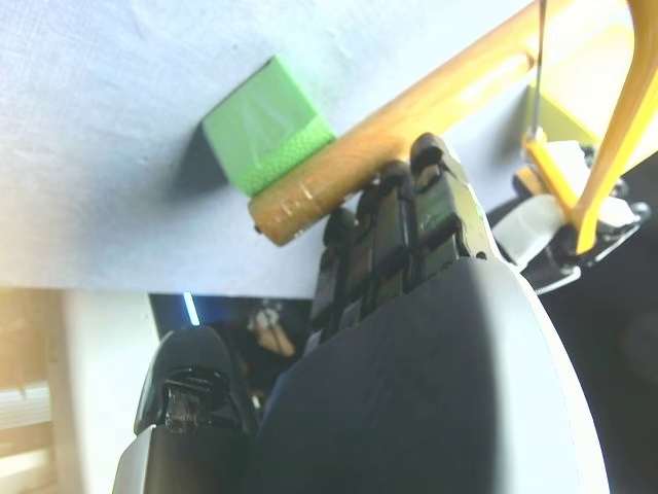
How much distance separates the camera from the spot at pixel [332, 54]? Roughly is fine. Depth: 21 cm.
Estimate the true distance between the spot at pixel [67, 172] and the spot at pixel [233, 275]. Roughly is fine. They're about 18 cm apart.
Of the spot at pixel [113, 300] and the spot at pixel [277, 77], which has the smaller depth? The spot at pixel [277, 77], by the look of it.
How far is the spot at pixel [316, 122] from where the picture was taken? Roughly is fine. Approximately 17 cm.
